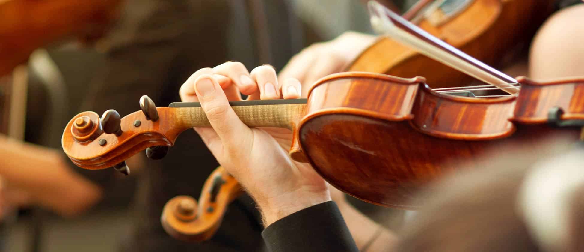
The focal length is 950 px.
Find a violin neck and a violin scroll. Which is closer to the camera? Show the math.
Violin neck: at (247, 113), depth ≈ 89.6 cm
Violin scroll: at (203, 212), depth ≈ 109.0 cm
Comparison: 89.6 < 109.0
Closer to the camera: violin neck
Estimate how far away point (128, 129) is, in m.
0.91
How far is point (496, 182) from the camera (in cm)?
58.0
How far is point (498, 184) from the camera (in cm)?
57.9
